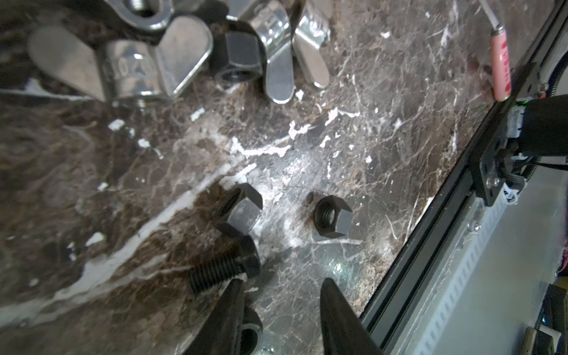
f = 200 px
(1) Suppose the pink pen at column 499, row 64 gets towed away from the black screw at column 221, row 270. Which side of the pink pen at column 499, row 64 is at the front, left or right?
Solution: right
(2) Suppose someone nudged the pink pen at column 499, row 64 closer to the gripper. In the camera's view, would it shift right or left?
Solution: left
(3) After exchanging the positions of the pink pen at column 499, row 64 and the black screw at column 221, row 270, would the camera see the black screw at column 221, row 270 as the more distant of the two?
Solution: yes
(4) Were the two exactly the same model, which would appear bigger in this gripper's view, the black screw at column 221, row 270 or the pink pen at column 499, row 64?
Solution: the black screw
